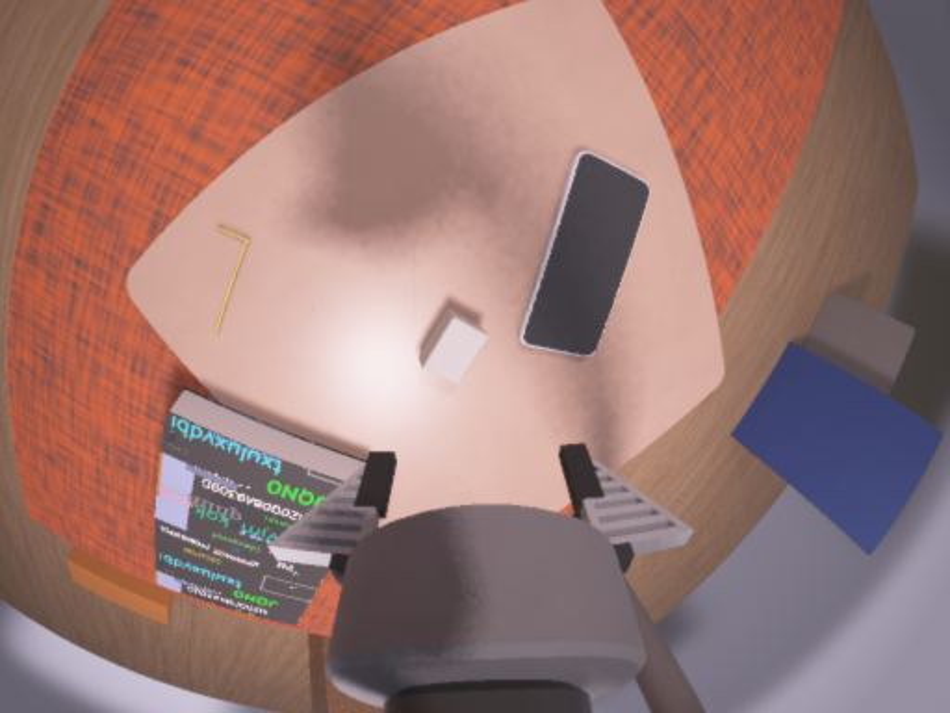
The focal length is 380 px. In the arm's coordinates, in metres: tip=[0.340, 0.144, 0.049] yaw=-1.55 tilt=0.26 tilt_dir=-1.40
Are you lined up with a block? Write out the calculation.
Block: at (451, 346)
Going straight down, the gripper lands at: (422, 332)
Error right in the image ≈ 0.016 m
Error up in the image ≈ -0.004 m
Image right, in the arm's axes = (cos(yaw), sin(yaw)) = (cos(-1.55), sin(-1.55)) = (0.021, -1.000)
Image up, in the arm's axes = (-sin(yaw), cos(yaw)) = (1.000, 0.021)
Move = error right * image right + error up * image up = 0.016 * (0.021, -1.000) + (-0.004) * (1.000, 0.021) = (-0.004, -0.016) m
Goal = tip + move = (0.340, 0.144) + (-0.004, -0.016) = (0.336, 0.128) m
Distance to move = sqrt((-0.004)^2 + (-0.016)^2) = 0.016 m
Lined up (within 0.02 m)? 0.016 < 0.02, so yes
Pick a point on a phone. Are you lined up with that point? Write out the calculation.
Phone: at (585, 257)
Going straight down, the gripper lands at: (422, 332)
Error right in the image ≈ 0.122 m
Error up in the image ≈ 0.046 m
Image right, in the arm's axes = (cos(yaw), sin(yaw)) = (cos(-1.55), sin(-1.55)) = (0.021, -1.000)
Image up, in the arm's axes = (-sin(yaw), cos(yaw)) = (1.000, 0.021)
Move = error right * image right + error up * image up = 0.122 * (0.021, -1.000) + 0.046 * (1.000, 0.021) = (0.049, -0.121) m
Goal = tip + move = (0.340, 0.144) + (0.049, -0.121) = (0.389, 0.023) m
Distance to move = sqrt(0.049^2 + (-0.121)^2) = 0.131 m
Lined up (within 0.02 m)? 0.131 >= 0.02, so no
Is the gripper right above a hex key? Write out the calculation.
Hex key: at (234, 273)
Going straight down, the gripper lands at: (422, 332)
Error right in the image ≈ -0.122 m
Error up in the image ≈ 0.062 m
Image right, in the arm's axes = (cos(yaw), sin(yaw)) = (cos(-1.55), sin(-1.55)) = (0.021, -1.000)
Image up, in the arm's axes = (-sin(yaw), cos(yaw)) = (1.000, 0.021)
Move = error right * image right + error up * image up = -0.122 * (0.021, -1.000) + 0.062 * (1.000, 0.021) = (0.059, 0.123) m
Goal = tip + move = (0.340, 0.144) + (0.059, 0.123) = (0.399, 0.267) m
Distance to move = sqrt(0.059^2 + 0.123^2) = 0.136 m
Lined up (within 0.02 m)? 0.136 >= 0.02, so no
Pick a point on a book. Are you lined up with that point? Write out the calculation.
Book: at (238, 507)
Going straight down, the gripper lands at: (422, 332)
Error right in the image ≈ -0.166 m
Error up in the image ≈ -0.105 m
Image right, in the arm's axes = (cos(yaw), sin(yaw)) = (cos(-1.55), sin(-1.55)) = (0.021, -1.000)
Image up, in the arm's axes = (-sin(yaw), cos(yaw)) = (1.000, 0.021)
Move = error right * image right + error up * image up = -0.166 * (0.021, -1.000) + (-0.105) * (1.000, 0.021) = (-0.108, 0.164) m
Goal = tip + move = (0.340, 0.144) + (-0.108, 0.164) = (0.232, 0.308) m
Distance to move = sqrt((-0.108)^2 + 0.164^2) = 0.196 m
Lined up (within 0.02 m)? 0.196 >= 0.02, so no
